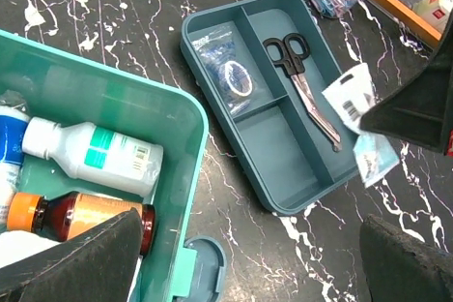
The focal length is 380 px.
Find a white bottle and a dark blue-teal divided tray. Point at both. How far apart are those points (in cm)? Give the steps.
White bottle: pixel (96, 154), depth ≈ 28.2 cm
Dark blue-teal divided tray: pixel (291, 164), depth ≈ 40.1 cm
Gap in the image plane ≈ 15.7 cm
Depth gap = 40.1 - 28.2 = 11.9 cm
Distance = √(gap in the image plane² + depth gap²) = √(15.7² + 11.9²) = 19.7 cm
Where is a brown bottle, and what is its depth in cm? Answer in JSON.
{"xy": [59, 219], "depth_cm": 26.5}
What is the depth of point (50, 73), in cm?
23.4
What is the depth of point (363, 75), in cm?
33.9
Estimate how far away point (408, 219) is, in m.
0.453
